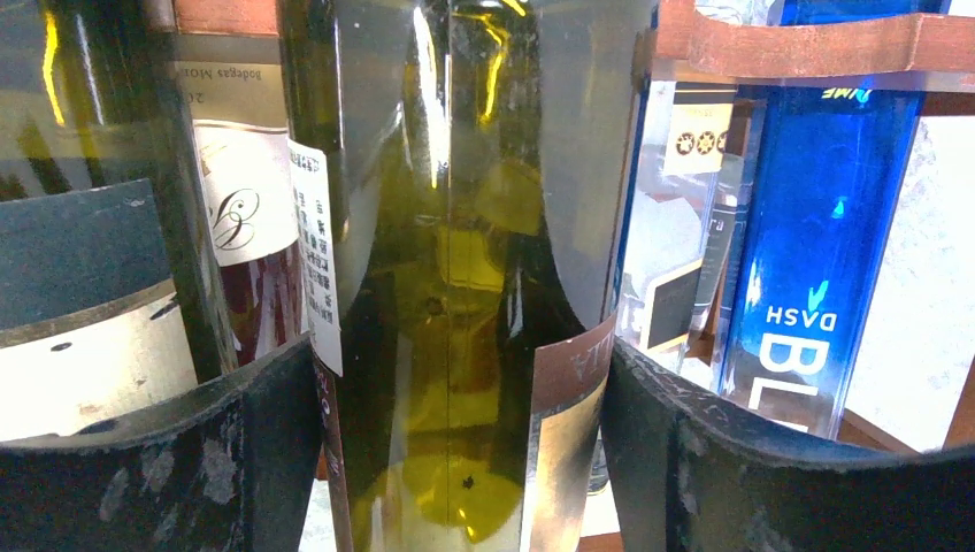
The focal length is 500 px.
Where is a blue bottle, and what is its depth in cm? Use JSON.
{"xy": [837, 137], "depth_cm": 22.1}
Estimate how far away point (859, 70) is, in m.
0.15
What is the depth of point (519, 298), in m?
0.09
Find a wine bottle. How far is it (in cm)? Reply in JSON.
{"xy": [461, 100], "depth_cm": 7.5}
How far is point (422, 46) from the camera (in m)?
0.07
